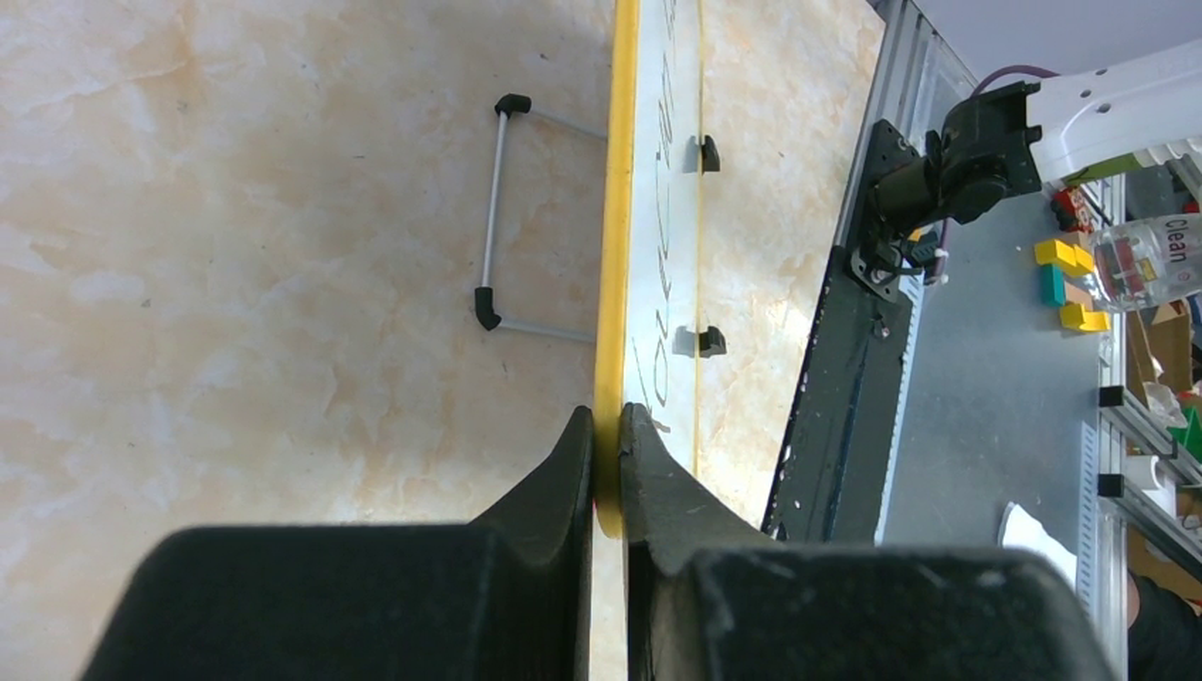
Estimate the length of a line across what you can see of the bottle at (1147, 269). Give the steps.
Real span ≈ 11.3 cm
Opposite edges: (1141, 221), (1152, 305)
Span in pixels = √((1152 - 1141)² + (305 - 221)²) = 85 px
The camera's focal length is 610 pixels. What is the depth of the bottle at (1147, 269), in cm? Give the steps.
Depth = focal length × real span / span in pixels = 610 × 11.3 / 85 = 81.1 cm
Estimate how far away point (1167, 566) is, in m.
0.85
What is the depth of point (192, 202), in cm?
29.6
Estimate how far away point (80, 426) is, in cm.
25.8
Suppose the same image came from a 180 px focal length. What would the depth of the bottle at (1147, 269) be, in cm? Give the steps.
Depth = focal length × real span / span in pixels = 180 × 11.3 / 85 = 23.9 cm
